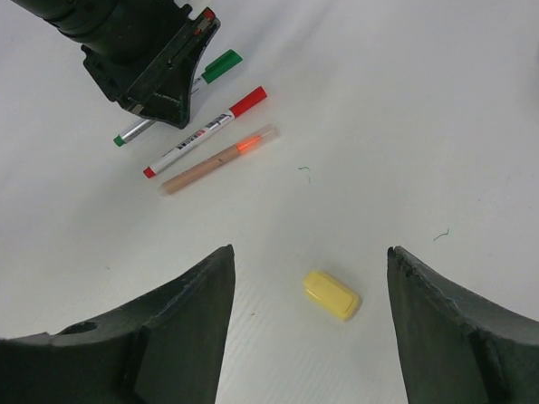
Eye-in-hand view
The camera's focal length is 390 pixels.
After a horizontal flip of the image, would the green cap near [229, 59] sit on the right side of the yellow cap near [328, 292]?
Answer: yes
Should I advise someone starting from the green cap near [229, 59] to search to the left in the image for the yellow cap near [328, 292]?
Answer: no
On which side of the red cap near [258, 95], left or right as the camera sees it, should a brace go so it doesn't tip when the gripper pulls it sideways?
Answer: right
